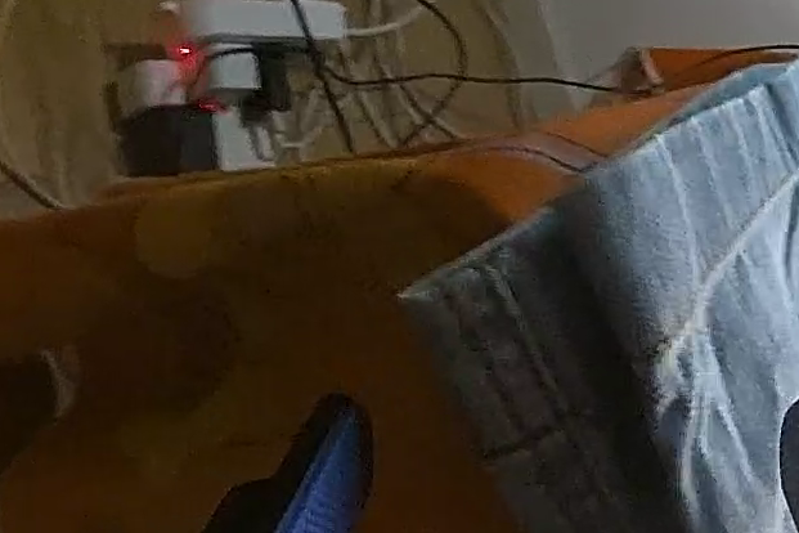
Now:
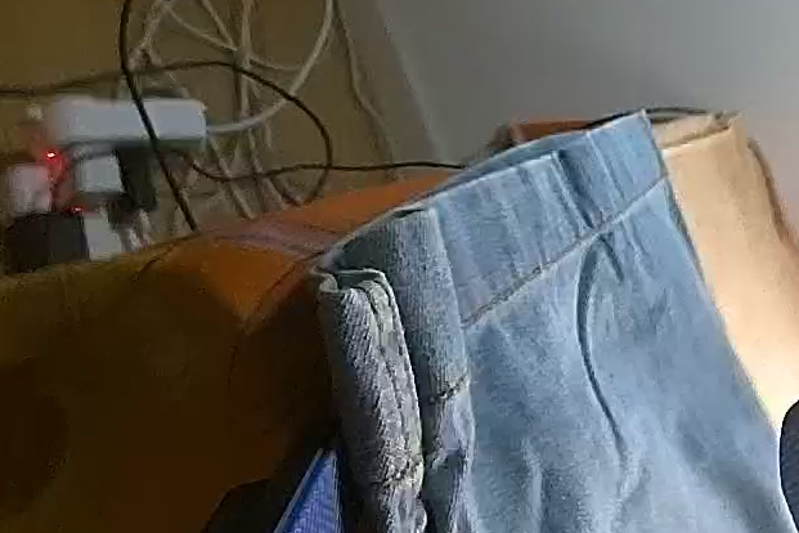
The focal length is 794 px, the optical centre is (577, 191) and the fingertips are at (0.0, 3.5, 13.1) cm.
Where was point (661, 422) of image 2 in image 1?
out of view
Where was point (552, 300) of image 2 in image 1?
[772, 234]
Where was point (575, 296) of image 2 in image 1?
[785, 232]
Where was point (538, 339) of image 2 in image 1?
[762, 273]
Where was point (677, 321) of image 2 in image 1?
out of view
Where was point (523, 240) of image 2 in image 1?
[753, 171]
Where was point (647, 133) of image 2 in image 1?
out of view
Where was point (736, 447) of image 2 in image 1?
out of view
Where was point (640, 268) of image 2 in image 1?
out of view
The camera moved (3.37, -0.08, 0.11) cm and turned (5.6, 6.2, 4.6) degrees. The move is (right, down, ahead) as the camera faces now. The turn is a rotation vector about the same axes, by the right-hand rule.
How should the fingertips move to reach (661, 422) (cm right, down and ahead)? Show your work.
In image 1: out of view, so can't triangulate
Estimated depth: about 22.4 cm
Right of the camera: about 2.5 cm
Down from the camera: about 6.7 cm
From the fingertips = (right, down, depth) - fingertips = (2.5, 6.7, 22.4) - (0.0, 3.5, 13.1) = (2.5, 3.2, 9.3) cm
Is that point where the fingertips would close? no
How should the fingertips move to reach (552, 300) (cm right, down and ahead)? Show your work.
In image 1: (772, 234)
Lens distortion: small
With the camera's turn undone = (772, 234) rotated by (-5.6, -6.2, -4.6) degrees = (690, 299)
Parallax in x = 690 - 552 = 138 px
Pixels from centre = 690 - 577 = 113 px
Depth = (focal length * move right - pixels from centre * move ahead) / parallax = (794 * 3.37 - 113 * 0.11) / 138 = (2675.78 - 12.43) / 138 = 2663.35 / 138 = 19.3 cm
Right of the camera = (x - centre x) * depth / focal length = (552 - 577) * 19.3 / 794 = -0.6 cm
Down from the camera = (y - centre y) * depth / focal length = (300 - 191) * 19.3 / 794 = 2.6 cm
From the fingertips = (right, down, depth) - fingertips = (-0.6, 2.6, 19.3) - (0.0, 3.5, 13.1) = (-0.6, -0.9, 6.2) cm
Is that point where the fingertips would close? no
